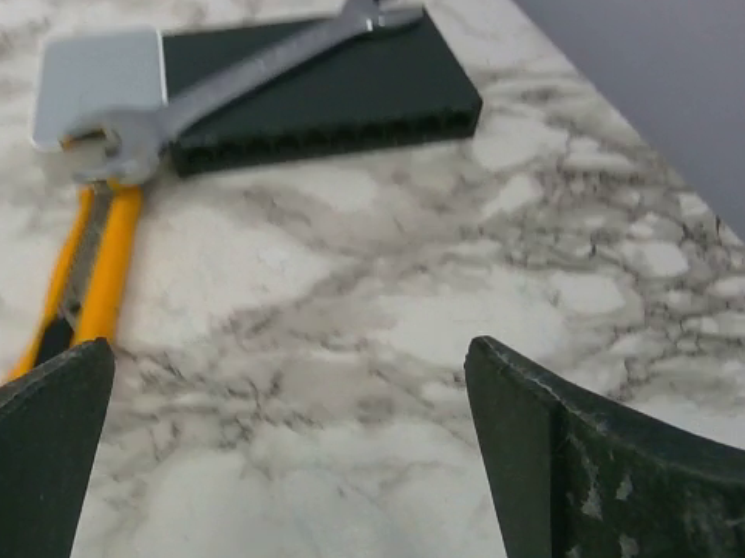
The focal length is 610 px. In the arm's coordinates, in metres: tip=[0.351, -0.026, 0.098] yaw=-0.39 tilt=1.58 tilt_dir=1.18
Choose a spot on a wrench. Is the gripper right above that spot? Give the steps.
Wrench: pixel (138, 135)
Where the gripper would land: (296, 486)
Offset right in the image ≈ -0.072 m
Offset up in the image ≈ 0.150 m
Image right, in the arm's axes = (cos(yaw), sin(yaw)) = (cos(-0.39), sin(-0.39)) = (0.925, -0.380)
Image up, in the arm's axes = (-sin(yaw), cos(yaw)) = (0.380, 0.925)
Move = offset right × image right + offset up × image up = -0.072 × (0.925, -0.380) + 0.150 × (0.380, 0.925) = (-0.010, 0.166) m
New position = tip + move = (0.351, -0.026) + (-0.010, 0.166) = (0.341, 0.140) m
Length of the move = √((-0.010)² + 0.166²) = 0.166 m
Lined up (within 0.02 m)? 0.166 ≥ 0.02, so no
